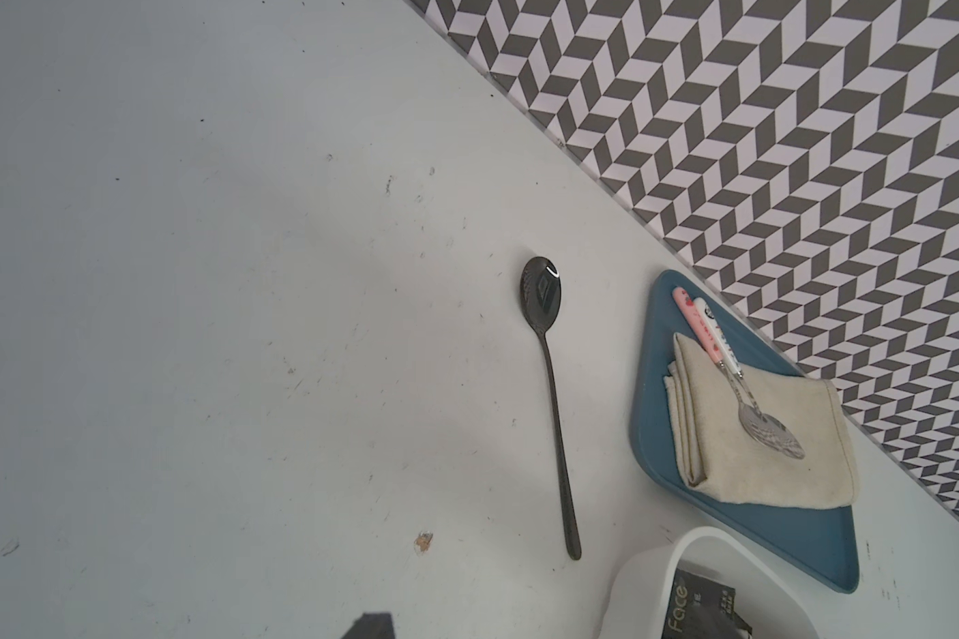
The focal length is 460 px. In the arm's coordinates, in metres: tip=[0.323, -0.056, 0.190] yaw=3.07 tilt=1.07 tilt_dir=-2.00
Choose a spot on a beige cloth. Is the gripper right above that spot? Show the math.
Beige cloth: at (732, 468)
Spot straight below the gripper: (315, 615)
Gap right in the image ≈ 0.316 m
Gap up in the image ≈ 0.107 m
Image right, in the arm's axes = (cos(yaw), sin(yaw)) = (cos(3.07), sin(3.07)) = (-0.997, 0.072)
Image up, in the arm's axes = (-sin(yaw), cos(yaw)) = (-0.072, -0.997)
Move = gap right × image right + gap up × image up = 0.316 × (-0.997, 0.072) + 0.107 × (-0.072, -0.997) = (-0.323, -0.084) m
New position = tip + move = (0.323, -0.056) + (-0.323, -0.084) = (0.000, -0.140) m
Distance to move = √((-0.323)² + (-0.084)²) = 0.334 m
Lined up (within 0.02 m)? 0.334 ≥ 0.02, so no
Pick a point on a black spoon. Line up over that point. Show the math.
Black spoon: at (541, 280)
Spot straight below the gripper: (315, 615)
Gap right in the image ≈ 0.126 m
Gap up in the image ≈ 0.224 m
Image right, in the arm's axes = (cos(yaw), sin(yaw)) = (cos(3.07), sin(3.07)) = (-0.997, 0.072)
Image up, in the arm's axes = (-sin(yaw), cos(yaw)) = (-0.072, -0.997)
Move = gap right × image right + gap up × image up = 0.126 × (-0.997, 0.072) + 0.224 × (-0.072, -0.997) = (-0.142, -0.214) m
New position = tip + move = (0.323, -0.056) + (-0.142, -0.214) = (0.181, -0.270) m
Distance to move = √((-0.142)² + (-0.214)²) = 0.257 m
Lined up to begin with (within 0.02 m)? 0.257 ≥ 0.02, so no
